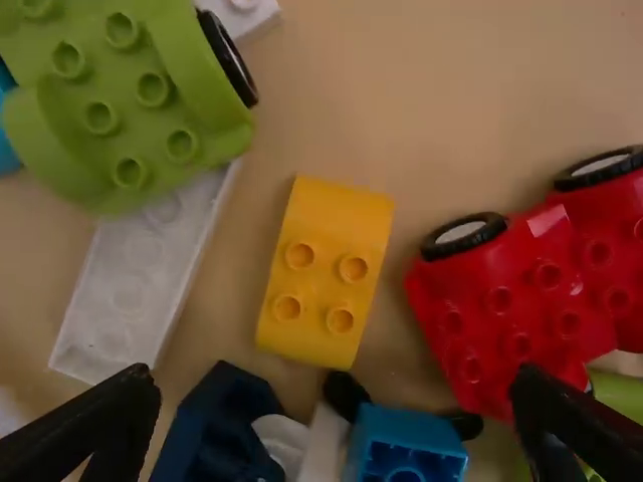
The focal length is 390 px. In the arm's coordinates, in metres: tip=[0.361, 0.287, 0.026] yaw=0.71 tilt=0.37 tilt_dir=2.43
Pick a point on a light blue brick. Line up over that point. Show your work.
Light blue brick: pixel (407, 446)
Going straight down, the gripper lands at: (336, 347)
Offset right in the image: about 0.020 m
Offset up in the image: about -0.025 m
Image right, in the arm's axes = (cos(yaw), sin(yaw)) = (cos(0.71), sin(0.71)) = (0.758, 0.652)
Image up, in the arm's axes = (-sin(yaw), cos(yaw)) = (-0.652, 0.758)
Move = offset right * image right + offset up * image up = 0.020 * (0.758, 0.652) + (-0.025) * (-0.652, 0.758) = (0.031, -0.006) m
New position = tip + move = (0.361, 0.287) + (0.031, -0.006) = (0.392, 0.281) m
Distance to move = sqrt(0.031^2 + (-0.006)^2) = 0.032 m
Lined up already (within 0.02 m)? 0.032 >= 0.02, so no
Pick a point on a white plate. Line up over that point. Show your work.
White plate: pixel (142, 272)
Going straight down, the gripper lands at: (336, 347)
Offset right in the image: about -0.063 m
Offset up in the image: about 0.023 m
Image right, in the arm's axes = (cos(yaw), sin(yaw)) = (cos(0.71), sin(0.71)) = (0.758, 0.652)
Image up, in the arm's axes = (-sin(yaw), cos(yaw)) = (-0.652, 0.758)
Move = offset right * image right + offset up * image up = -0.063 * (0.758, 0.652) + 0.023 * (-0.652, 0.758) = (-0.063, -0.024) m
New position = tip + move = (0.361, 0.287) + (-0.063, -0.024) = (0.298, 0.263) m
Distance to move = sqrt((-0.063)^2 + (-0.024)^2) = 0.067 m
Lined up already (within 0.02 m)? 0.067 >= 0.02, so no
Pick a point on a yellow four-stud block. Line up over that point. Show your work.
Yellow four-stud block: pixel (327, 272)
Going straight down, the gripper lands at: (336, 347)
Offset right in the image: about -0.003 m
Offset up in the image: about 0.024 m
Image right, in the arm's axes = (cos(yaw), sin(yaw)) = (cos(0.71), sin(0.71)) = (0.758, 0.652)
Image up, in the arm's axes = (-sin(yaw), cos(yaw)) = (-0.652, 0.758)
Move = offset right * image right + offset up * image up = -0.003 * (0.758, 0.652) + 0.024 * (-0.652, 0.758) = (-0.018, 0.016) m
New position = tip + move = (0.361, 0.287) + (-0.018, 0.016) = (0.343, 0.303) m
Distance to move = sqrt((-0.018)^2 + 0.016^2) = 0.024 m
Lined up already (within 0.02 m)? 0.024 >= 0.02, so no
